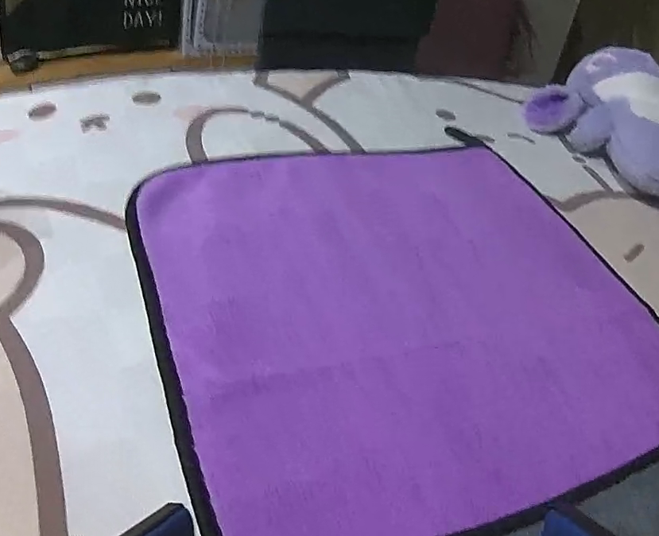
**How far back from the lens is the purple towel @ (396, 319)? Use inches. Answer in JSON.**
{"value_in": 11.5}

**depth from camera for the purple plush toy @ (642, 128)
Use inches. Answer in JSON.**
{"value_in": 18.5}

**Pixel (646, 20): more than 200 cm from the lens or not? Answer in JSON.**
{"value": true}

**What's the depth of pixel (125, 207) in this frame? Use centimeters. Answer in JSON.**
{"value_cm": 34.2}

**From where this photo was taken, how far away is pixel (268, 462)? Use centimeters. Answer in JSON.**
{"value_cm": 21.7}

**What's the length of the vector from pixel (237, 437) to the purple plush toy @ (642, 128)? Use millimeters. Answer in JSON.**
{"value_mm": 443}

